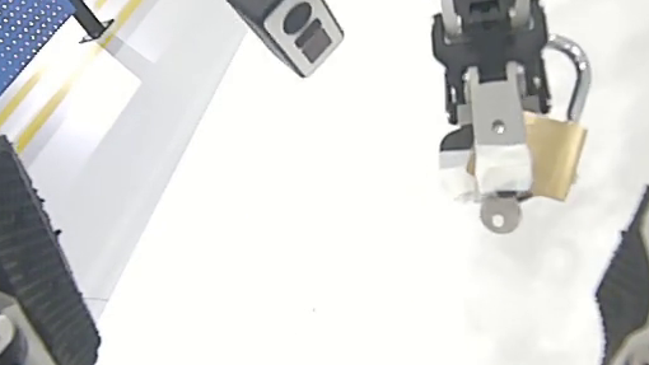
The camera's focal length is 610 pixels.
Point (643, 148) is 0.0 cm above the table.
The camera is 33.3 cm above the table.
